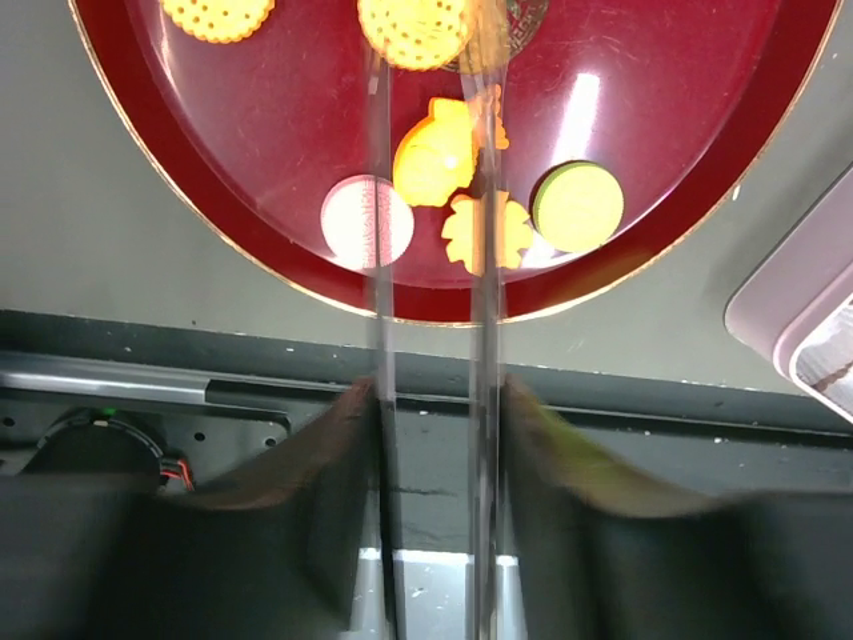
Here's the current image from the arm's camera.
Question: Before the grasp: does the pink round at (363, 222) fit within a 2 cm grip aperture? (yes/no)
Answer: no

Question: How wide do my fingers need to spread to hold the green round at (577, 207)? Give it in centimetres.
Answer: 4.3 cm

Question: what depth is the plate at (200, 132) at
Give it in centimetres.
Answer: 23.1 cm

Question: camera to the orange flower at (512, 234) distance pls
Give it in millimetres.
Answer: 253 mm

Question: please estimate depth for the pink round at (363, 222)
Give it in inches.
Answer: 9.9 in

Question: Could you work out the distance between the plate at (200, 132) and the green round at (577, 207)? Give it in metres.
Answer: 0.179 m

